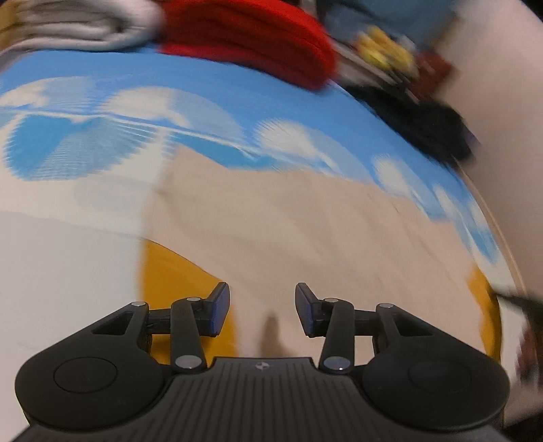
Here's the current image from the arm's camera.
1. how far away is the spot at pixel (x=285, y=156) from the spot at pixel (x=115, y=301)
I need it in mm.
The distance is about 360 mm.
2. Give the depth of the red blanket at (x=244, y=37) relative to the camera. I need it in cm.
The depth is 57.0 cm.
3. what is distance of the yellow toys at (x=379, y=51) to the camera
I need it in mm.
I'd estimate 1100 mm.
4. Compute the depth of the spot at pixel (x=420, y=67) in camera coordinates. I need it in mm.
Estimated at 1173 mm.
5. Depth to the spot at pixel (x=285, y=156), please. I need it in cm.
It's roughly 44.3 cm from the lens.
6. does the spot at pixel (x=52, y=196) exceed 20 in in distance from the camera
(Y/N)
N
